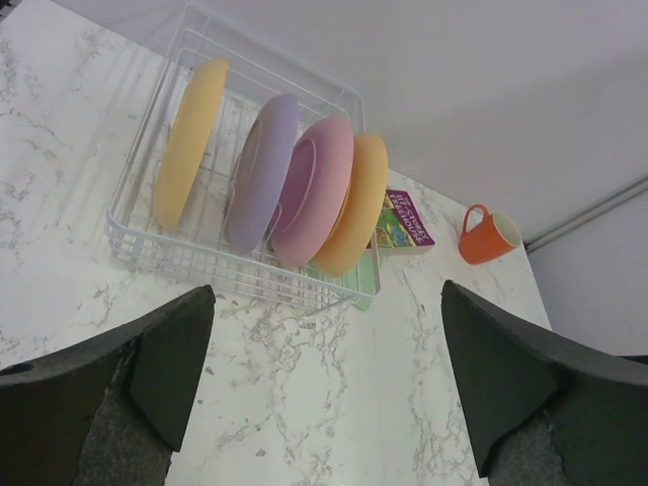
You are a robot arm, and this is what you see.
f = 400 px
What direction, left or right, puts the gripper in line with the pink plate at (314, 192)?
Left
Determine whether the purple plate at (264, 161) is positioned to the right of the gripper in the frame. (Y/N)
N
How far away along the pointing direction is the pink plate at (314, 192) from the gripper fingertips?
9.1in
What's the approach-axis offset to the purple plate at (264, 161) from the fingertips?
9.0in
